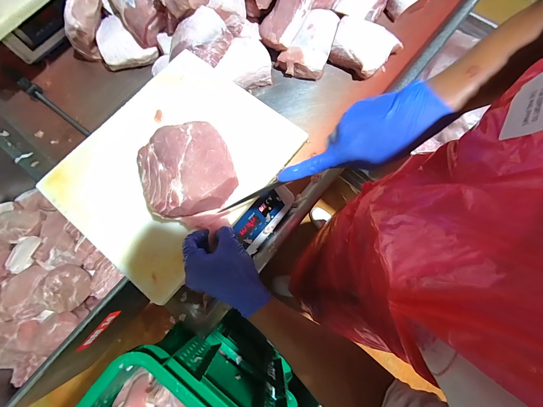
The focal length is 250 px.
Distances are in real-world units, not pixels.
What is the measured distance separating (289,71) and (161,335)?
4.652ft

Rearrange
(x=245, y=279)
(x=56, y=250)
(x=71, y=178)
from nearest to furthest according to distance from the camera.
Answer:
(x=245, y=279) → (x=71, y=178) → (x=56, y=250)

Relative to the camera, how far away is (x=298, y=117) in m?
0.665

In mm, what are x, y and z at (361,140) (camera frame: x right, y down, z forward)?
(103, -71, 287)

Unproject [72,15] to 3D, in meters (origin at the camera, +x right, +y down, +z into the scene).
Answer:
(-0.465, -0.440, 0.592)

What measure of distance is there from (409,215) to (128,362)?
0.418 metres

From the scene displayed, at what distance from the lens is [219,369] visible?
526mm

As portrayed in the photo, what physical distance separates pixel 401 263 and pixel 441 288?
0.111 ft

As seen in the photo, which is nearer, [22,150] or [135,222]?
[135,222]

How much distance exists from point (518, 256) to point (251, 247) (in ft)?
1.463

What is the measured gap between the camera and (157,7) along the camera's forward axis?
23.34 inches

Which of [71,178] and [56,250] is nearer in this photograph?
[71,178]

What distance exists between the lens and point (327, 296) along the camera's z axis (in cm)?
50.7

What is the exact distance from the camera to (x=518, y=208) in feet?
0.517

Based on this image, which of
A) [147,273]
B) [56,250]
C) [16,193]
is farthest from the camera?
[16,193]

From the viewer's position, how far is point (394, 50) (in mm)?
697

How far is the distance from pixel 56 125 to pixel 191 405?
71.5cm

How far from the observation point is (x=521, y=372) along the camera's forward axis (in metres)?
0.115

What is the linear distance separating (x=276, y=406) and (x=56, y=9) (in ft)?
3.448

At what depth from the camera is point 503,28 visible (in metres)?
0.275

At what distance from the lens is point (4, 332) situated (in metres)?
0.780

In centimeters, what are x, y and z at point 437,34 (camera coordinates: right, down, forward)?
(46.2, -47.0, 70.6)

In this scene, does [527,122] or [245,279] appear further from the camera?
[245,279]
